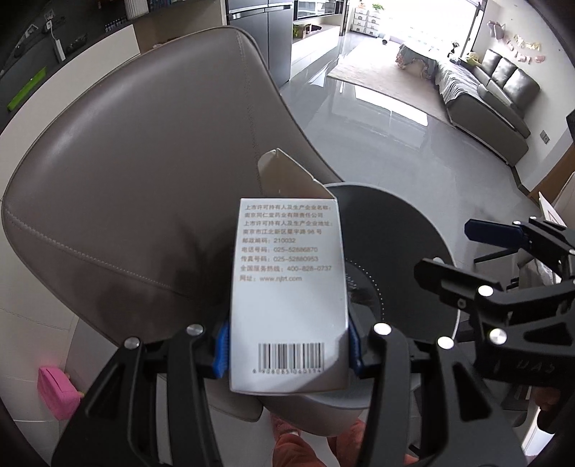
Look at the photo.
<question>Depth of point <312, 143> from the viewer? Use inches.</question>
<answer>51.9 inches</answer>
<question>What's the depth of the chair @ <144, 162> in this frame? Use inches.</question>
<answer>7.8 inches</answer>
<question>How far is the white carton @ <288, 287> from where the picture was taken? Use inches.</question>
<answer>3.6 inches</answer>
